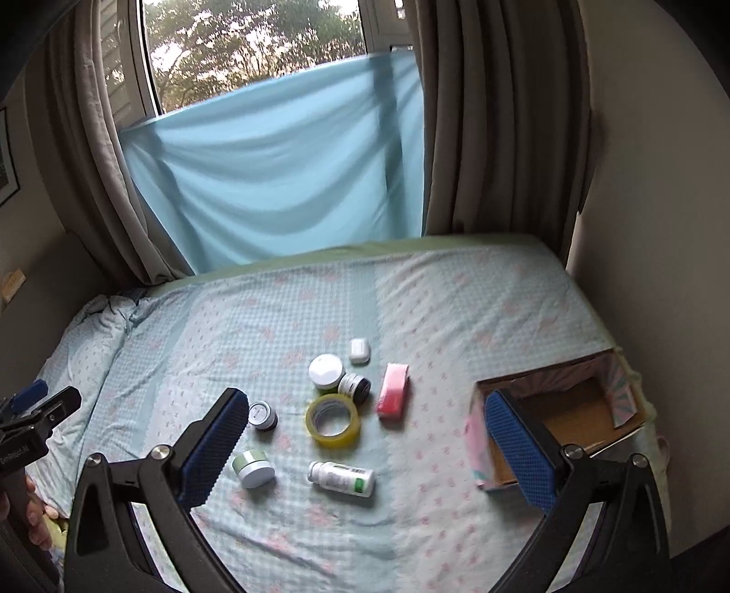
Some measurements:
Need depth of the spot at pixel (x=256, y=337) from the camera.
approximately 68.2 centimeters
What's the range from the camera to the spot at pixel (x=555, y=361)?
approximately 49.8 centimeters
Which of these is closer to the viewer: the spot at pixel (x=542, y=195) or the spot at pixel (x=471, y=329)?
the spot at pixel (x=471, y=329)
